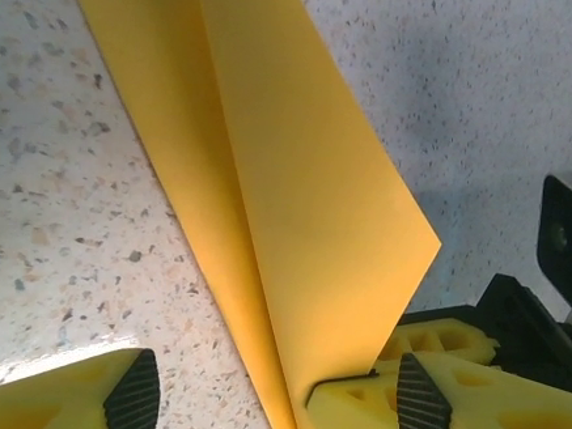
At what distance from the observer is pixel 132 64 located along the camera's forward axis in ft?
0.423

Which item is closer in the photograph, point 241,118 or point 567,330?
point 241,118

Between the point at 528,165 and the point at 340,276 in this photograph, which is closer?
the point at 340,276

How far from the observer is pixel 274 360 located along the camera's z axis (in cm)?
17.9

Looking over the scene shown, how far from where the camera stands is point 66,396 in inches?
2.79

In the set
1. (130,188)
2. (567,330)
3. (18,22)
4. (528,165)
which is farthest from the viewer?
(528,165)

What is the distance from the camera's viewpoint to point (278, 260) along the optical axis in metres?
0.146

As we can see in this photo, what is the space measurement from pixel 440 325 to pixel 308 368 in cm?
5.4

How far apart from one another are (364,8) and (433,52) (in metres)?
0.059

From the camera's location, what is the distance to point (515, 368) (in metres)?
0.173

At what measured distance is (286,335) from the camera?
16.0cm

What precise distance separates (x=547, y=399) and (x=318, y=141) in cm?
7.5

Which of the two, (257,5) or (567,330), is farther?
(567,330)

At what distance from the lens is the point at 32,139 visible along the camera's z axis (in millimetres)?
116

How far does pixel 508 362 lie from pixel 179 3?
15.6cm

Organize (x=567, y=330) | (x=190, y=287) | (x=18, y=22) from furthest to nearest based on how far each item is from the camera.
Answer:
(x=567, y=330) → (x=190, y=287) → (x=18, y=22)

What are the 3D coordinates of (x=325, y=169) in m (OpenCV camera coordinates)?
(0.010, -0.012, 0.130)

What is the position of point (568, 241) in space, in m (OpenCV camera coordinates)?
(0.090, 0.008, 0.165)

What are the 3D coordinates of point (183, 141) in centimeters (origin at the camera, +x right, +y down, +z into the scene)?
(-2.9, -2.1, 14.2)

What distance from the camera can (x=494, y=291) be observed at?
217 millimetres

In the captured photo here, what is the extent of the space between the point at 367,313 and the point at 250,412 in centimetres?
6.4

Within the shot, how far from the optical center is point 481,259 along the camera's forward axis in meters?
0.320
